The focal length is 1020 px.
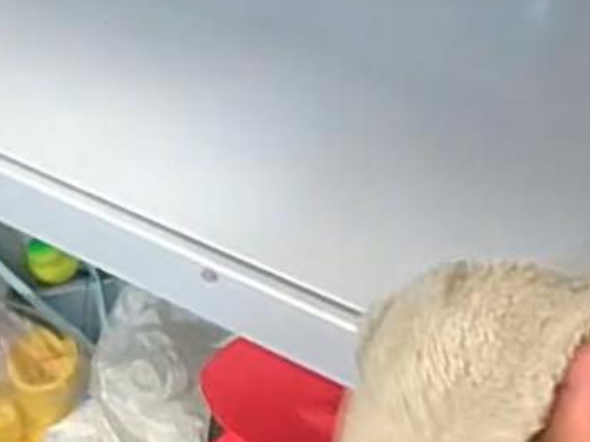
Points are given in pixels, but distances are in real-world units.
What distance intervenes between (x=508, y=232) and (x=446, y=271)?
546 mm

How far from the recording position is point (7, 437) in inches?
45.70

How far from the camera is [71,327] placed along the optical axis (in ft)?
3.74

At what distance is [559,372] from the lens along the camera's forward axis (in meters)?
0.23

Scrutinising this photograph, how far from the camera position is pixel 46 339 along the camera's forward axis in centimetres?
111.3

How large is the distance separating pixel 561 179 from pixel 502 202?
0.05 m

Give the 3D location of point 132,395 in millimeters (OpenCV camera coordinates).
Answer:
(-160, 171, 1005)

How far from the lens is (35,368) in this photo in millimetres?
1109

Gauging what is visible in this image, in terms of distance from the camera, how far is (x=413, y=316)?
0.25 metres

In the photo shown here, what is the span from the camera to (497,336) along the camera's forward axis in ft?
0.79

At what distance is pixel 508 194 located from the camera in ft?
2.58

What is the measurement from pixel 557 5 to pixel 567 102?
7.0cm

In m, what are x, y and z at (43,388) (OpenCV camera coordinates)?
(-0.275, 0.183, 1.115)

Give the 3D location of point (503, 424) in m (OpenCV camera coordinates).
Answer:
(0.046, 0.045, 0.231)

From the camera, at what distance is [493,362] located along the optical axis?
0.781 feet
